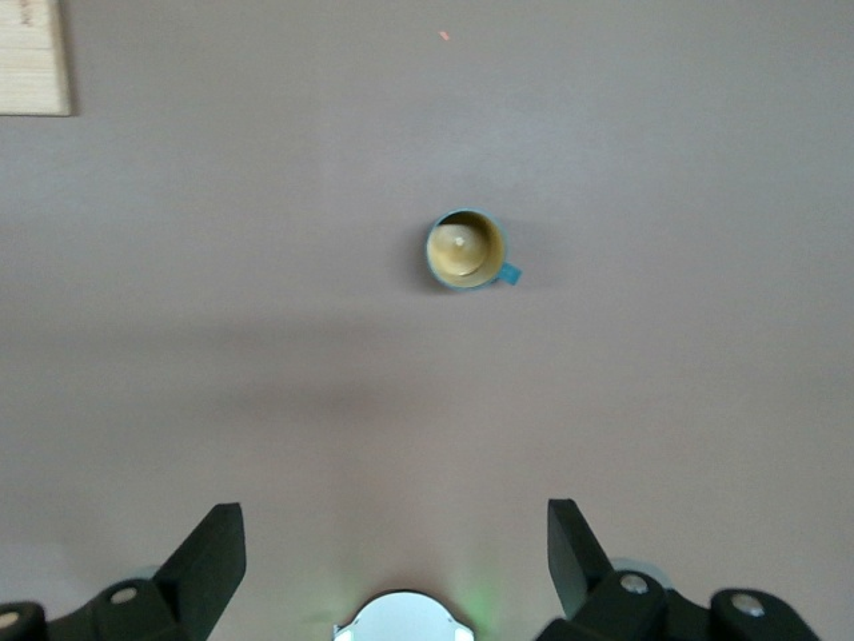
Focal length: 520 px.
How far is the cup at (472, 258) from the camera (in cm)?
59.1
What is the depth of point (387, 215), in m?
0.599
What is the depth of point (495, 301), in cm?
62.0
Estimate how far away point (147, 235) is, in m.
0.597
